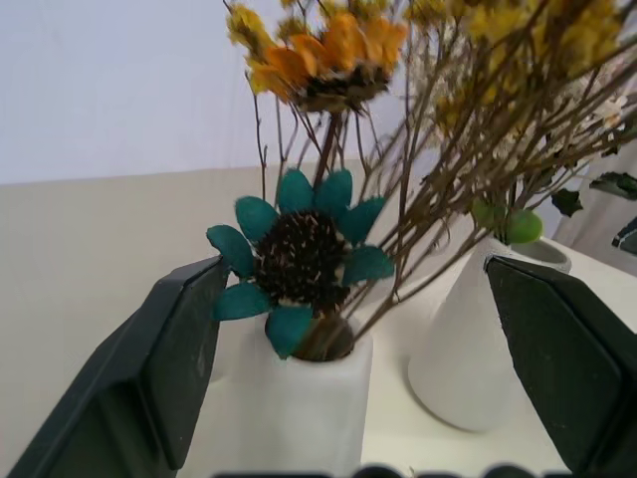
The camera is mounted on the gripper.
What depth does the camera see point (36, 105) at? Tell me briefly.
Depth: 44.3 centimetres.

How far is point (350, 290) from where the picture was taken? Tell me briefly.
Estimated at 11.6 centimetres.

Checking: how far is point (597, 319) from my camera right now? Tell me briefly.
Roughly 6.9 centimetres.

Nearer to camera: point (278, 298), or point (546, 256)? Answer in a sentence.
That's point (278, 298).

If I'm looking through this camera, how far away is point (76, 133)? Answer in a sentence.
Point (76, 133) sits about 48.6 centimetres away.

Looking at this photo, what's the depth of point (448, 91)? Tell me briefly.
20.6 centimetres.

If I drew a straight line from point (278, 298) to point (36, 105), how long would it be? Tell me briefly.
48.7 centimetres

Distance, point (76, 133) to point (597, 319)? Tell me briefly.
Best guess: 56.6 centimetres.

